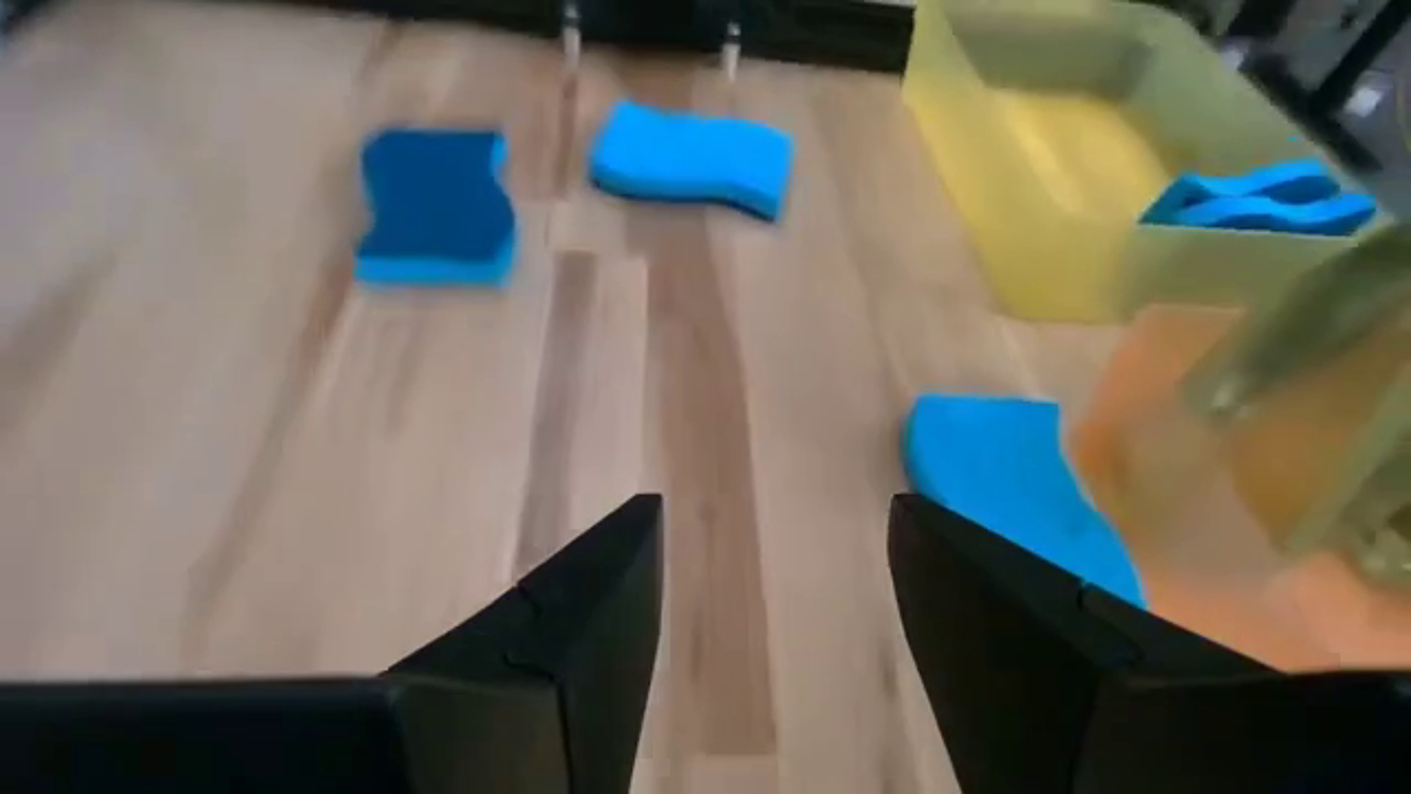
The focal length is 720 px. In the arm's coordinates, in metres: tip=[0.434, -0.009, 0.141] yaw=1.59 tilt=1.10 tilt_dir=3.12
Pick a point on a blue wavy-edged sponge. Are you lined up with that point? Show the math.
Blue wavy-edged sponge: at (669, 155)
Going straight down, the gripper lands at: (714, 778)
Error right in the picture ≈ -0.031 m
Error up in the picture ≈ 0.304 m
Picture right, in the arm's axes = (cos(yaw), sin(yaw)) = (cos(1.59), sin(1.59)) = (-0.019, 1.000)
Picture up, in the arm's axes = (-sin(yaw), cos(yaw)) = (-1.000, -0.019)
Move = error right · picture right + error up · picture up = -0.031 · (-0.019, 1.000) + 0.304 · (-1.000, -0.019) = (-0.303, -0.037) m
Target = tip + move = (0.434, -0.009) + (-0.303, -0.037) = (0.131, -0.046) m
Distance to move = √((-0.303)² + (-0.037)²) = 0.305 m
Lined up (within 0.02 m)? 0.305 ≥ 0.02, so no
